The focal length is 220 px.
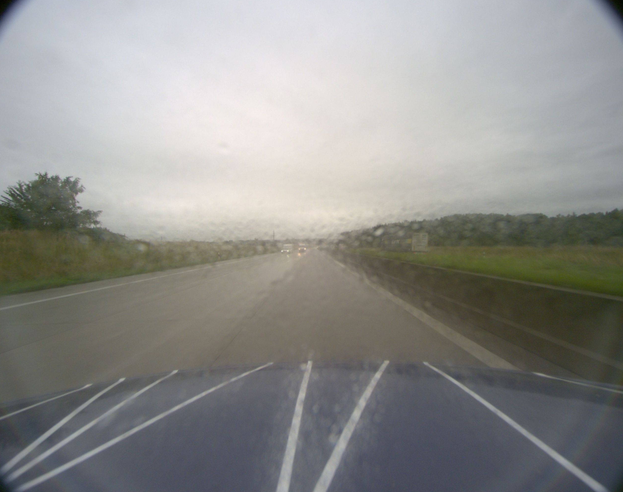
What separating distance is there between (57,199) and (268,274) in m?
34.7

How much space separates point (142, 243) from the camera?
24931mm

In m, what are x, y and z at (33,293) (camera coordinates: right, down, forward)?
(-11.52, 1.96, 9.24)

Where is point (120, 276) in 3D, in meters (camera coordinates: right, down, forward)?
(-11.76, 1.88, 13.75)

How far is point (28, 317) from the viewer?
584cm

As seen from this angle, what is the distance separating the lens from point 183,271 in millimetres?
17274

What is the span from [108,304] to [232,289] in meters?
3.82

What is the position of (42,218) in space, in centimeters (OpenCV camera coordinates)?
(-3599, -362, 2992)

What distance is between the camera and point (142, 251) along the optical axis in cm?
2308

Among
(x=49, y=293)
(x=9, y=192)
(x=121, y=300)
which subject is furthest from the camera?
(x=9, y=192)

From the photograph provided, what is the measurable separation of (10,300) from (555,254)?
140ft

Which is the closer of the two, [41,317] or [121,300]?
[41,317]

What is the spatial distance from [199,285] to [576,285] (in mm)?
11890

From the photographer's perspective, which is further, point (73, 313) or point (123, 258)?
point (123, 258)

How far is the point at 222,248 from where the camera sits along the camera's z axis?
4262cm

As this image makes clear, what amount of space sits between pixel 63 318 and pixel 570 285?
11.4 meters

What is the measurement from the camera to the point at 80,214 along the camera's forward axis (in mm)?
31734

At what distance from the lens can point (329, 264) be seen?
1929 cm

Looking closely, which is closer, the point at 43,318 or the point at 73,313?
the point at 43,318

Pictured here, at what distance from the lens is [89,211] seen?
109 ft

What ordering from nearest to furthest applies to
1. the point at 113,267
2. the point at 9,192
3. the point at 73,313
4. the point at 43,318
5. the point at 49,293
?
the point at 43,318 < the point at 73,313 < the point at 49,293 < the point at 113,267 < the point at 9,192

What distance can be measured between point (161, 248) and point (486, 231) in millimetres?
63672

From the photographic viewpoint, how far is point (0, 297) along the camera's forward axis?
27.4 ft
